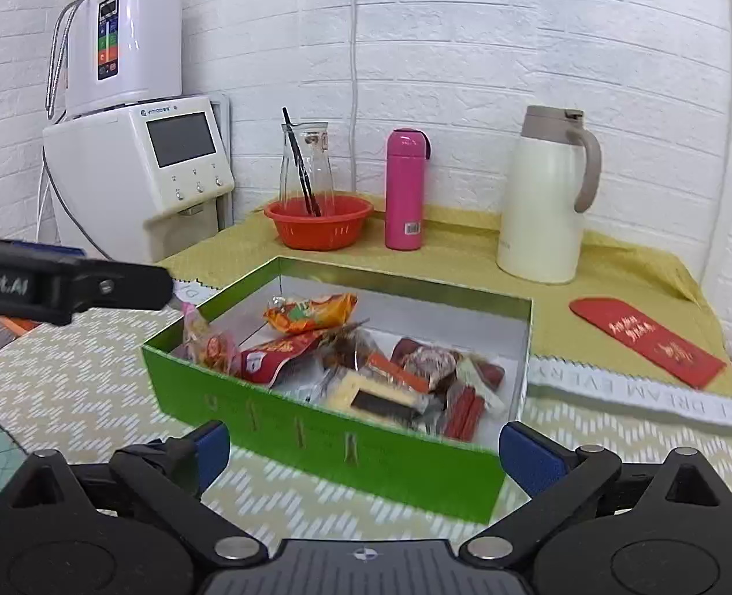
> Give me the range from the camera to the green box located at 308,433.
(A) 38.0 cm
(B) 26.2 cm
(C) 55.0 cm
B
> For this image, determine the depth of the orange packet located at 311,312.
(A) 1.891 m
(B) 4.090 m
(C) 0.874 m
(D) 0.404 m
D
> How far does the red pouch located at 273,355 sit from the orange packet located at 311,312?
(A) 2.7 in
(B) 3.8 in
B
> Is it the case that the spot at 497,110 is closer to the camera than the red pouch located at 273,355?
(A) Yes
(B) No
B
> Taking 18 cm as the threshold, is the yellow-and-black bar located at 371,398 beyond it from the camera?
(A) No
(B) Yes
B
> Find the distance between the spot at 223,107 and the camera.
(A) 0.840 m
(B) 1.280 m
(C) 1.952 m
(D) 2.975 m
A
